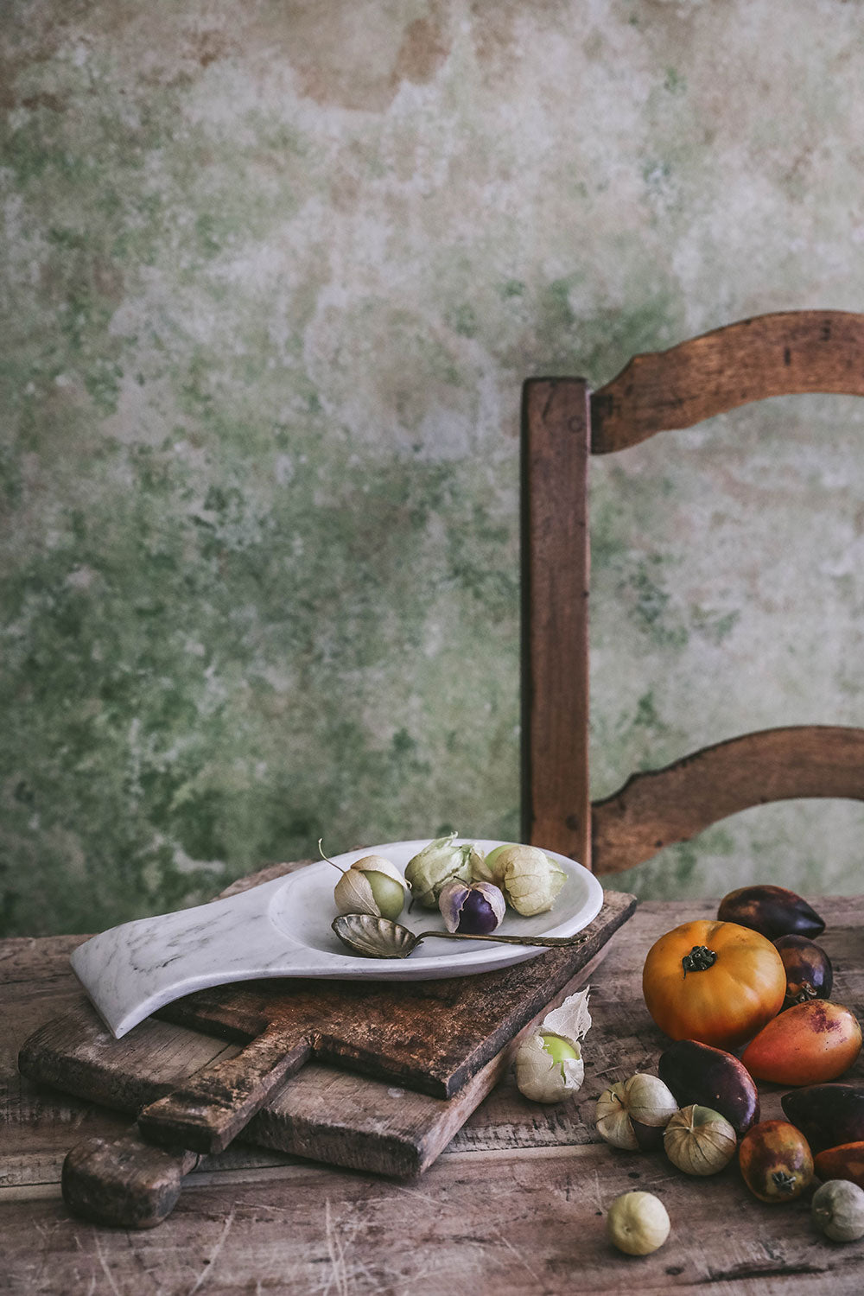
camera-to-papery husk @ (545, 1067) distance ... 0.685 meters
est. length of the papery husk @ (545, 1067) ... 0.066 meters
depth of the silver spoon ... 0.730 meters
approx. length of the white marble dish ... 0.296 meters
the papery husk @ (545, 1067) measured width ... 0.033 meters
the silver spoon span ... 0.137 meters
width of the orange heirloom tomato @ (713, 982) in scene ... 0.079 meters
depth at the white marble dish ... 0.763 meters
